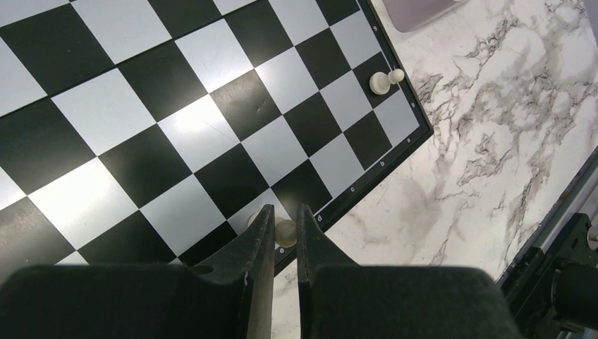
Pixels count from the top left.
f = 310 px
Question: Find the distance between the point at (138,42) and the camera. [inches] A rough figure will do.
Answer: 6 in

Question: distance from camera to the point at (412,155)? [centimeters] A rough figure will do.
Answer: 26 cm

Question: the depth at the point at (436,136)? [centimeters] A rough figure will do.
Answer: 27 cm

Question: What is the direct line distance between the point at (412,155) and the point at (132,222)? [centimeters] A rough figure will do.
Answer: 21 cm

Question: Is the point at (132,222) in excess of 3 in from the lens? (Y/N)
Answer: Y

